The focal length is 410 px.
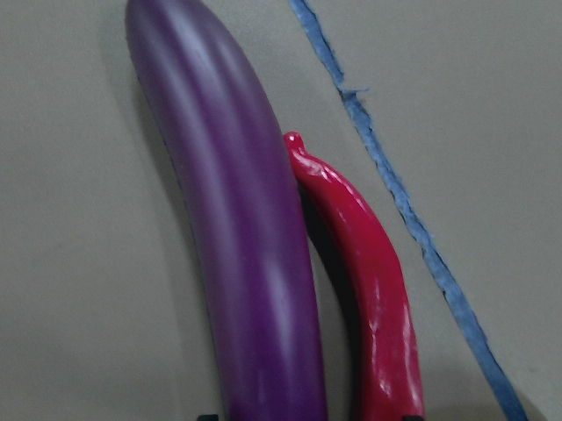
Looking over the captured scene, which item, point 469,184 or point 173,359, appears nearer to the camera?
point 173,359

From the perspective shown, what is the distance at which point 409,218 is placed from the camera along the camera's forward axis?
0.615ft

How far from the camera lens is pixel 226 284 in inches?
5.48

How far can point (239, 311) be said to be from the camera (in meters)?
0.14

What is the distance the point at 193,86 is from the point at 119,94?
0.05m

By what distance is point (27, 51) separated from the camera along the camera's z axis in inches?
6.50

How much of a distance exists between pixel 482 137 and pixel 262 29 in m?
0.12

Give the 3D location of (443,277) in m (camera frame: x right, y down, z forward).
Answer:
(0.075, 0.030, 0.187)

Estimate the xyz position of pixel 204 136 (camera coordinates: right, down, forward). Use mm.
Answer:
(-27, -26, 141)

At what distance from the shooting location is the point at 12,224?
158mm

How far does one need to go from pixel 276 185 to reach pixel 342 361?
0.279 ft

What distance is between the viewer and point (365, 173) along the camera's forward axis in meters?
0.19

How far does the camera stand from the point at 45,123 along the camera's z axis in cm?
16.4

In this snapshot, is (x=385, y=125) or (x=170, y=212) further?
(x=385, y=125)

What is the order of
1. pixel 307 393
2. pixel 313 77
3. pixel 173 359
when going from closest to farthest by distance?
pixel 307 393 < pixel 173 359 < pixel 313 77

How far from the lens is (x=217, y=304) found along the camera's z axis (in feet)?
0.47

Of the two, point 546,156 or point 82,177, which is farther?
point 546,156

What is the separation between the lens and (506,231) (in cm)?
19.6

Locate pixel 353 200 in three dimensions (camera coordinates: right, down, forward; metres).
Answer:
(0.029, -0.005, 0.164)

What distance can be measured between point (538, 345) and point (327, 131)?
0.14 metres

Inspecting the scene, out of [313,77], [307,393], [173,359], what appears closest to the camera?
[307,393]

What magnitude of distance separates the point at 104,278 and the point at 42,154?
55 mm

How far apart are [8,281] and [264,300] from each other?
10.1 cm
